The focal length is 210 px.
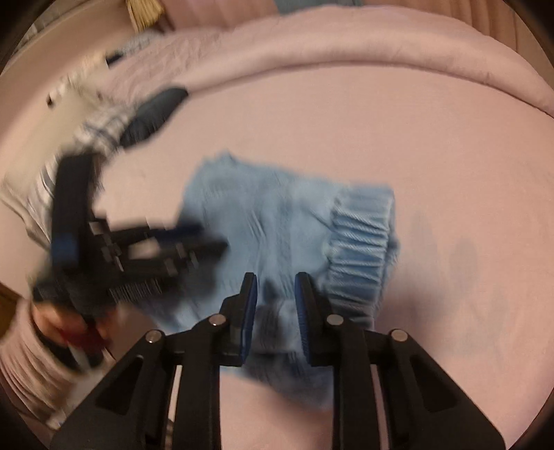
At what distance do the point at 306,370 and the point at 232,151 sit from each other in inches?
10.47

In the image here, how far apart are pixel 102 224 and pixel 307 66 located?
46.7cm

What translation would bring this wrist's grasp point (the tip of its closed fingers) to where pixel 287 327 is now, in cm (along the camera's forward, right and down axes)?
(0.1, 0.5, 2.9)

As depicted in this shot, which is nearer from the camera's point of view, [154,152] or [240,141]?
[240,141]

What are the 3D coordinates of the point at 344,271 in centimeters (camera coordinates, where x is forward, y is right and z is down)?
(12.1, 3.9, 2.6)

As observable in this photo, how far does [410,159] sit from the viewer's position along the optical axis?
7.03 inches

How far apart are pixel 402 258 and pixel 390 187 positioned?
67 millimetres

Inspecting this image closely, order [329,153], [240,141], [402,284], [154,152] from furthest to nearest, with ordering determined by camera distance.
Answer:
[154,152] → [240,141] → [329,153] → [402,284]

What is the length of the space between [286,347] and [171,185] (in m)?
0.27

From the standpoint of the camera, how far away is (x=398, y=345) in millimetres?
61

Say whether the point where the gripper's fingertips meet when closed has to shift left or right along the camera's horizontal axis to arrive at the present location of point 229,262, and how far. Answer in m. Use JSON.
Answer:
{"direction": "left", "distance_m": 0.042}

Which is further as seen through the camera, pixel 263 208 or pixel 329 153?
pixel 329 153

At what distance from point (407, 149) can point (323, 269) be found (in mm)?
162

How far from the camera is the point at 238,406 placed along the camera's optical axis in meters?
0.12

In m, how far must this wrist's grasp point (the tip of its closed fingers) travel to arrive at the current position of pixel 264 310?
0.03

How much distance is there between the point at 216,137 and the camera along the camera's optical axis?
317 mm

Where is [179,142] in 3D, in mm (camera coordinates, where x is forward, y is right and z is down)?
(361, -191, -165)

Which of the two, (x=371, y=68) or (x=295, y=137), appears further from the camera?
(x=371, y=68)

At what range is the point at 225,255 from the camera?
17.9cm

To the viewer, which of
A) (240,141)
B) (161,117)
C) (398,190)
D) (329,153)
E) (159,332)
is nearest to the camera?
(159,332)

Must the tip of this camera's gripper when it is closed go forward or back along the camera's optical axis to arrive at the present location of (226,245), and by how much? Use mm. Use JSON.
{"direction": "forward", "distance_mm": 51}

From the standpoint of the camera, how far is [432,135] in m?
0.18

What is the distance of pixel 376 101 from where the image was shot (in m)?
0.24

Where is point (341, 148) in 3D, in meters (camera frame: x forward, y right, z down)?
(0.216, 0.069, -0.087)

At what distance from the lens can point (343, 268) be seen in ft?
0.40

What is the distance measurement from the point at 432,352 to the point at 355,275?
0.279ft

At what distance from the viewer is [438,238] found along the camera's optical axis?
134mm
